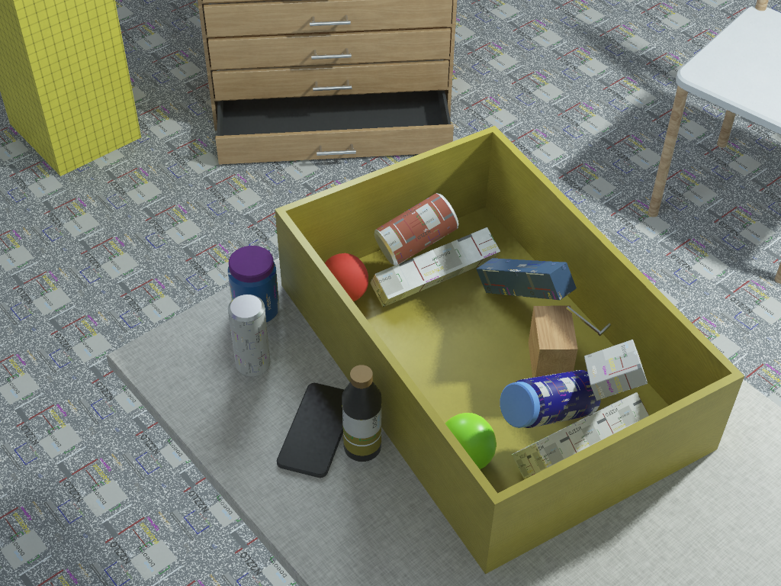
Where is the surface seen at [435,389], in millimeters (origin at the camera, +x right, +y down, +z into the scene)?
(68, 145, 1742)

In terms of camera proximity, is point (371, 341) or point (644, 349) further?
point (644, 349)

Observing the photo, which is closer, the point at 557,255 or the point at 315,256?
the point at 315,256

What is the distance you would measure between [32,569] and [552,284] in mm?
1344

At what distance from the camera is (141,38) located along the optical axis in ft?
12.087

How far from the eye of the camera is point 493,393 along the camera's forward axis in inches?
68.41

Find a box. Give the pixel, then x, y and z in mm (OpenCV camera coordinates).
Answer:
(580, 435), at (257, 193, 1575)

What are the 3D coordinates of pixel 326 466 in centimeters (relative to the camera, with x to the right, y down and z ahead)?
(-9.1, 24.5, 164.1)

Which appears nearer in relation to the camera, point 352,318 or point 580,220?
point 352,318

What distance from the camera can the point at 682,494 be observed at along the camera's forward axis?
63.93 inches

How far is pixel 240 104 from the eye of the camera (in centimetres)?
344.5

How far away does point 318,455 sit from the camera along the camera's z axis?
1654 millimetres

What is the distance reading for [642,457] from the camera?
155.3 centimetres

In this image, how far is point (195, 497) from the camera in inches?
100.03

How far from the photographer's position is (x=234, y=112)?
134.57 inches

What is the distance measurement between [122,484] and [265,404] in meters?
0.964

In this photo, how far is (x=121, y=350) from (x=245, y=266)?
23.5 cm

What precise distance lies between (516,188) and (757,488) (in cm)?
59.9
